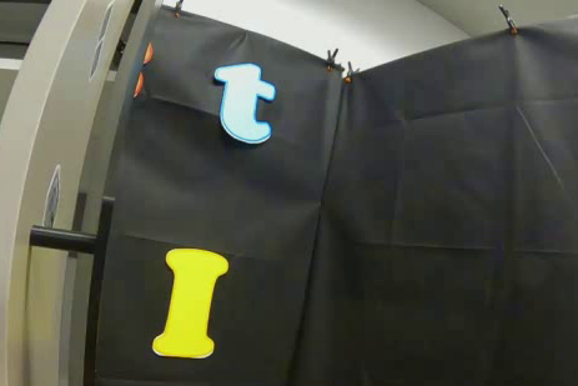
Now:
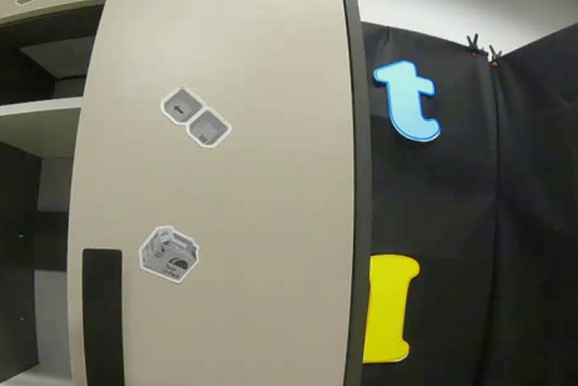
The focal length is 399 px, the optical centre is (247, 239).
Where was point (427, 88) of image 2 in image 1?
[267, 92]
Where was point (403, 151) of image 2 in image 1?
[227, 150]
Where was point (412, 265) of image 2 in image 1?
[221, 263]
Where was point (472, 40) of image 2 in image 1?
[331, 54]
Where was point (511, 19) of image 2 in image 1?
[384, 42]
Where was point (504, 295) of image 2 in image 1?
[317, 301]
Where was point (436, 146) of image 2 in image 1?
[262, 149]
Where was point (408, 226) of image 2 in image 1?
[220, 224]
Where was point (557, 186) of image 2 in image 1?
[381, 199]
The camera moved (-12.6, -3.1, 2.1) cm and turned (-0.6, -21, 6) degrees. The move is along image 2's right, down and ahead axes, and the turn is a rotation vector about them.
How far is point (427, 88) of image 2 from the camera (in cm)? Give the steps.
Match in image 1: (267, 92)
Lens distortion: too large to triangulate
Estimated depth ~ 103.9 cm
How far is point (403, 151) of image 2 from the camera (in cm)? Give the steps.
Match in image 1: (227, 150)
Lens distortion: too large to triangulate
Estimated depth ~ 102.9 cm
